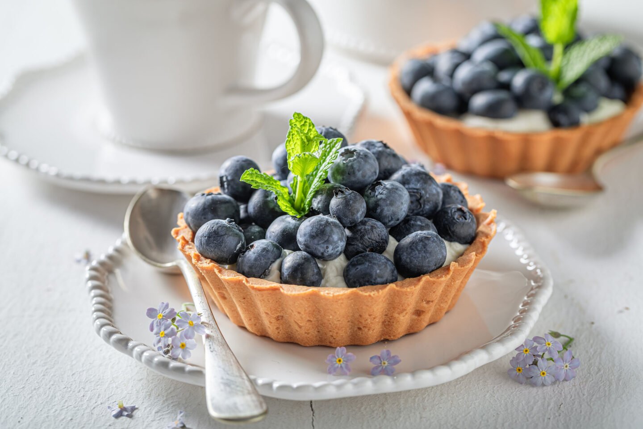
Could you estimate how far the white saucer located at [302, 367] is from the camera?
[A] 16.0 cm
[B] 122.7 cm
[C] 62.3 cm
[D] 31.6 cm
D
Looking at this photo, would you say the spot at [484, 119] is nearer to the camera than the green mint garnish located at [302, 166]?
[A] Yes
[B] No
B
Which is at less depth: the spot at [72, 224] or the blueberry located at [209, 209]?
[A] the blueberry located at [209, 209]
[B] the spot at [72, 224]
A
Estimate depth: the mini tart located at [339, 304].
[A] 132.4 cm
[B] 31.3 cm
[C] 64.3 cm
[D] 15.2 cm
B
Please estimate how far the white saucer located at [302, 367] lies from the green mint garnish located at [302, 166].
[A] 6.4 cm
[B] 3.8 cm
A
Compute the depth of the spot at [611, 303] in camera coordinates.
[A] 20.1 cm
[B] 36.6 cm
B
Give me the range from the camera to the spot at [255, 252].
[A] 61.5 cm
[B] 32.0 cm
B
